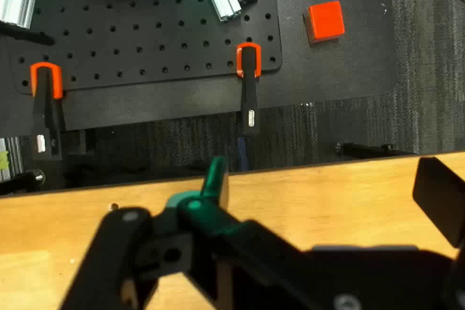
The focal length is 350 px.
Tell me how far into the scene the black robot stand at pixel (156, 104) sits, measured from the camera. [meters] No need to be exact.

0.42

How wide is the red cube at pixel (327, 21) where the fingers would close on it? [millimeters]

44

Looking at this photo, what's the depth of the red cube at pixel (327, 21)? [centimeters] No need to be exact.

41

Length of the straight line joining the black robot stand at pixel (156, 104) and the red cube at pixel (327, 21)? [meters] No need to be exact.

0.23

